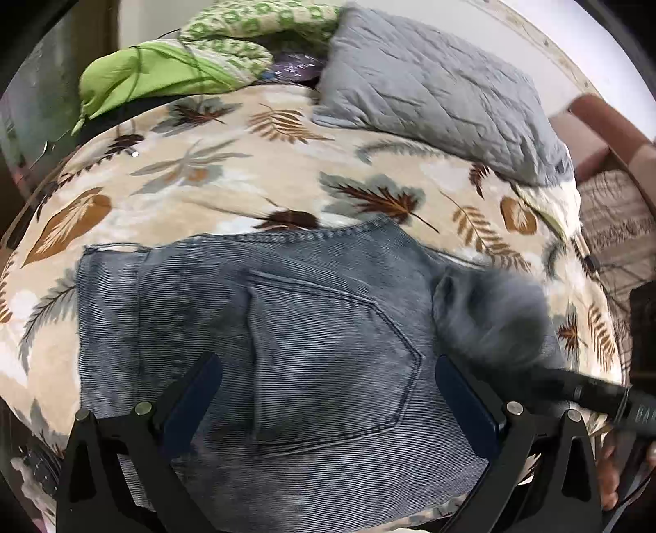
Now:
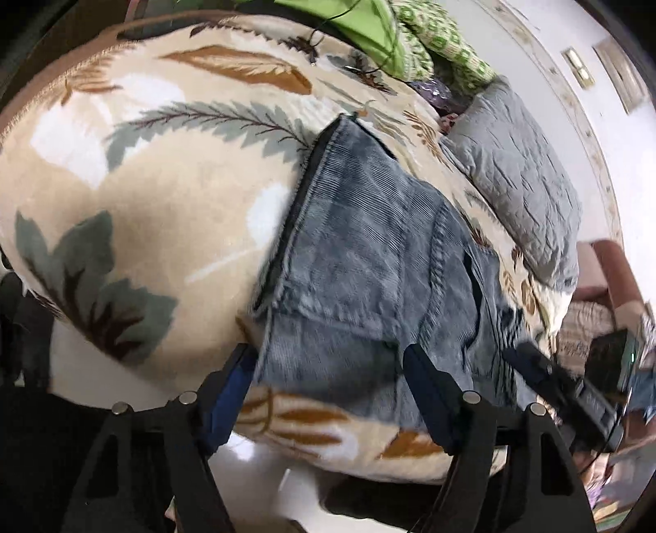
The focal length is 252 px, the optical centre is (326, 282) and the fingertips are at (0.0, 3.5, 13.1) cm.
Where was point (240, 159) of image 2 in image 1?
[63, 331]
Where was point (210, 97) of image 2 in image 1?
[45, 288]
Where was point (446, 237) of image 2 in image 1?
[194, 300]
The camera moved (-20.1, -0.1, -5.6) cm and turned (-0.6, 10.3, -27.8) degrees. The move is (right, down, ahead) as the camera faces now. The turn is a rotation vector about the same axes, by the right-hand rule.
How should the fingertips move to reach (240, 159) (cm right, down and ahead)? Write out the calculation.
In image 1: (63, 331)
Lens distortion: too large to triangulate
Estimated depth ≈ 13.8 cm
Right of the camera ≈ -5.5 cm
Down from the camera ≈ -7.8 cm
Offset = (right, down, depth) - fingertips = (-5.5, -7.8, 13.8) - (0.0, 3.5, 13.1) = (-5.5, -11.3, 0.7) cm
Between the fingers? no
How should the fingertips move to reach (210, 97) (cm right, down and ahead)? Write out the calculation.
In image 1: (45, 288)
Lens distortion: too large to triangulate
Estimated depth ≈ 13.9 cm
Right of the camera ≈ -9.0 cm
Down from the camera ≈ -14.2 cm
Offset = (right, down, depth) - fingertips = (-9.0, -14.2, 13.9) - (0.0, 3.5, 13.1) = (-9.0, -17.7, 0.8) cm
Between the fingers? no
